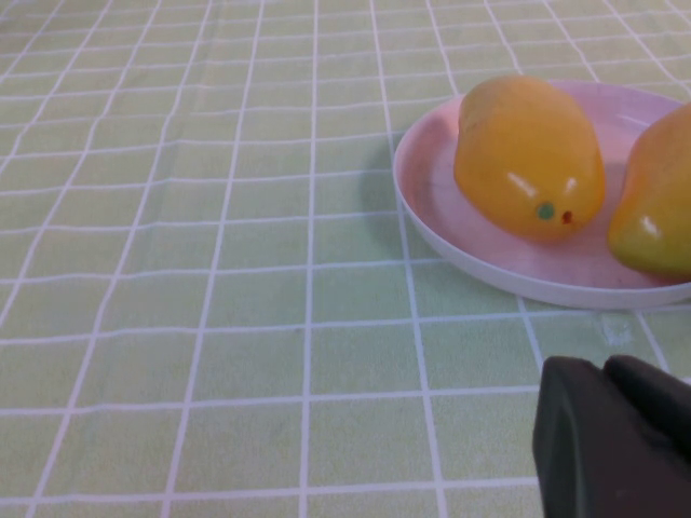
How much is the width of the fruit at 529,167? Measure in centimetres. A rough figure will do. Answer: 7
Measure the pink plate at 577,274 to the yellow mango at 649,236, straight line. Measure in centimetres. A rough figure will do. Answer: 4
